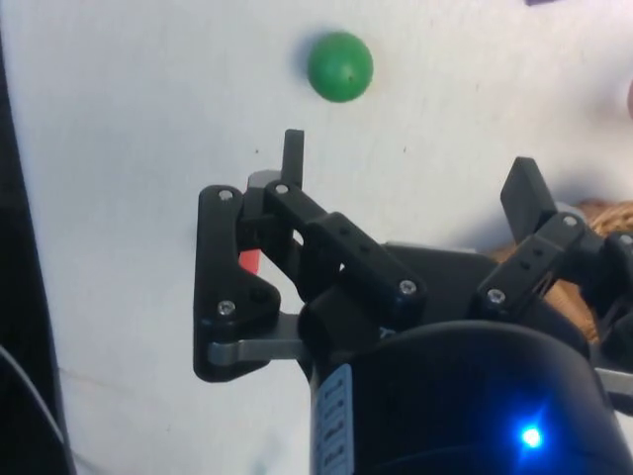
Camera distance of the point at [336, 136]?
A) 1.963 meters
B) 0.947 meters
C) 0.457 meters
C
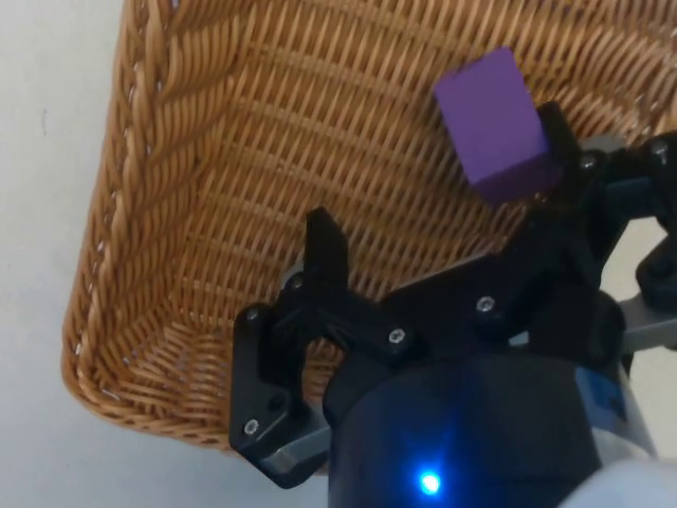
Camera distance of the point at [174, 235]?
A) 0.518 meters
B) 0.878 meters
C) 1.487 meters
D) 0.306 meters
D
